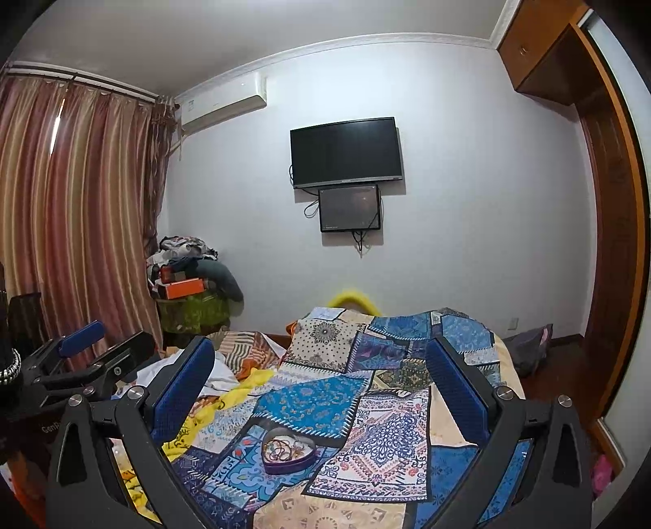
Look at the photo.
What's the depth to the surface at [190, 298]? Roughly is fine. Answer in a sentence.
From the viewpoint of this photo, the surface at [190, 298] is 5 feet away.
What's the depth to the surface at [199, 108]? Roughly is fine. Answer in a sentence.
From the viewpoint of this photo, the surface at [199, 108] is 6 feet away.
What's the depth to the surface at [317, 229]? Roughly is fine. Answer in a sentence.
From the viewpoint of this photo, the surface at [317, 229] is 6 feet away.
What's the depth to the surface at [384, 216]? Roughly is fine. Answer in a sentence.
From the viewpoint of this photo, the surface at [384, 216] is 5 feet away.
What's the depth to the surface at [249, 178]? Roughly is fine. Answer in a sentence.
From the viewpoint of this photo, the surface at [249, 178] is 6 feet away.
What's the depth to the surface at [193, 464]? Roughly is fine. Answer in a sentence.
From the viewpoint of this photo, the surface at [193, 464] is 1 foot away.
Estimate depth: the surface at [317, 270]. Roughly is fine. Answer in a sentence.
The camera's distance to the surface at [317, 270] comes out to 6 feet.
